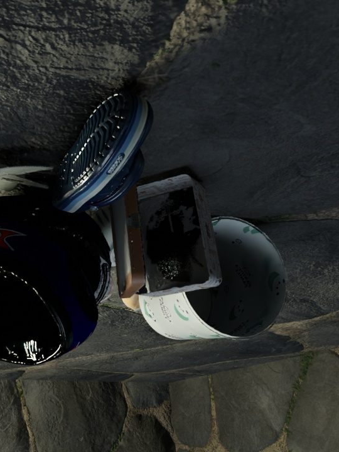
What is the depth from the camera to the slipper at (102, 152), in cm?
75.8
